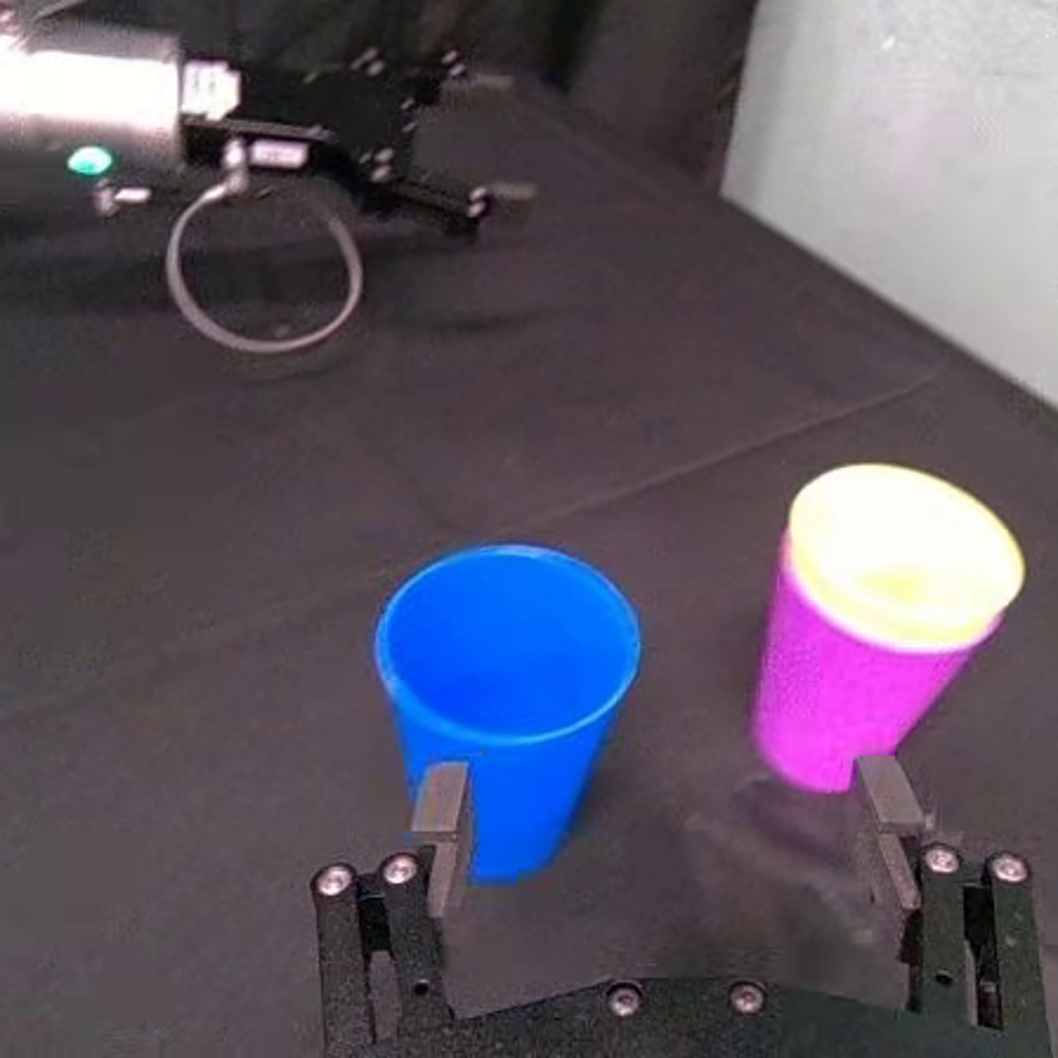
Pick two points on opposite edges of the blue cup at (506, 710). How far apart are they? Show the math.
True size: about 6.0 cm
Opposite edges: (374, 651), (600, 753)
Size in the image = sqrt((600 - 374)^2 + (753 - 651)^2) = 248 px
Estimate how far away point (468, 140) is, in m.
0.708
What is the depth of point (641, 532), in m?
0.391
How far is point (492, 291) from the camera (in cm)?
53.1
